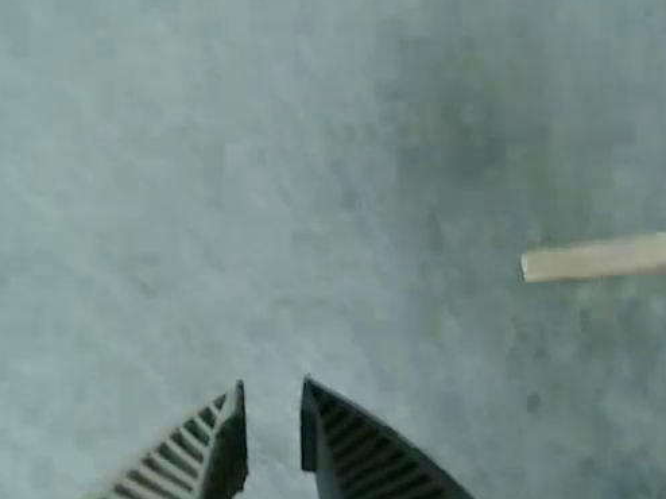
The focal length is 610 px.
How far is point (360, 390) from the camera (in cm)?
31.5
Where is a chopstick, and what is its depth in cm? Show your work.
Location: (635, 252)
Endpoints: (630, 236), (635, 274)
Size in the image = sqrt((635 - 630)^2 + (274 - 236)^2) = 38 px
Physical size ≈ 1.9 cm
Distance from the camera = focal length * physical size / size in the image = 610 * 1.9 / 38 = 30.5 cm
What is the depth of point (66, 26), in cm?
41.5
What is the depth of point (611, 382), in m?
0.29
